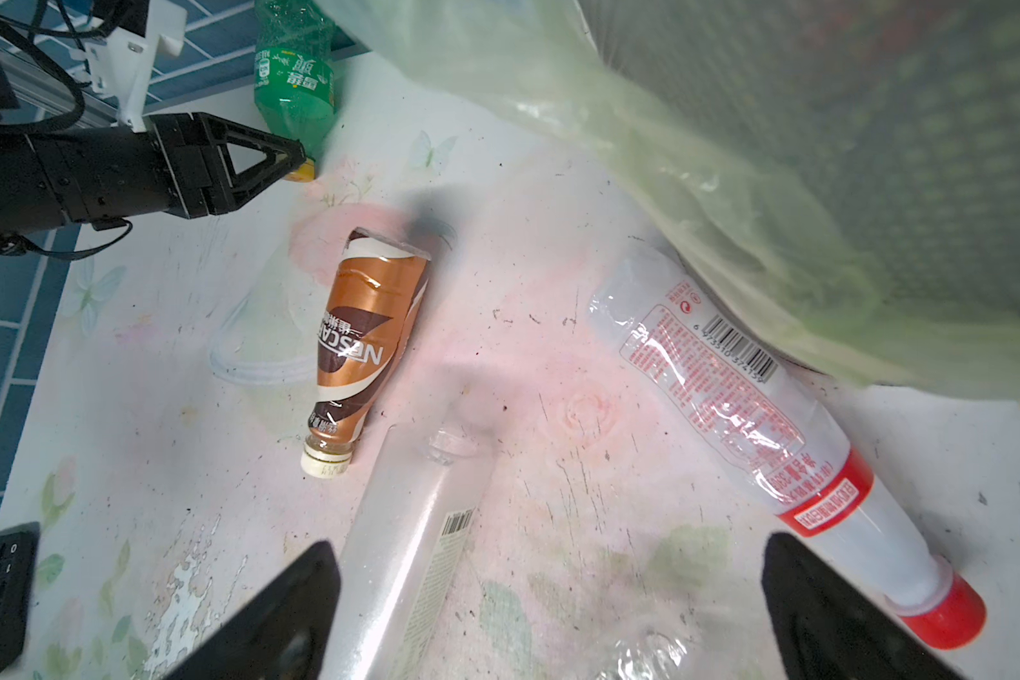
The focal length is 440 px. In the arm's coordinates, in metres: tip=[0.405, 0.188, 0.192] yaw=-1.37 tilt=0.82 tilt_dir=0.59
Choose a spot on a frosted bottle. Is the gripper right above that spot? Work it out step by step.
Frosted bottle: pixel (427, 530)
Going straight down, the gripper lands at: (658, 487)
Gap right in the picture ≈ -0.126 m
Gap up in the picture ≈ -0.021 m
Picture right, in the arm's axes = (cos(yaw), sin(yaw)) = (cos(-1.37), sin(-1.37)) = (0.199, -0.980)
Picture up, in the arm's axes = (-sin(yaw), cos(yaw)) = (0.980, 0.199)
Move = gap right · picture right + gap up · picture up = -0.126 · (0.199, -0.980) + (-0.021) · (0.980, 0.199) = (-0.046, 0.119) m
New position = tip + move = (0.405, 0.188) + (-0.046, 0.119) = (0.359, 0.307) m
Length of the move = √((-0.046)² + 0.119²) = 0.128 m
Lined up (within 0.02 m)? 0.128 ≥ 0.02, so no
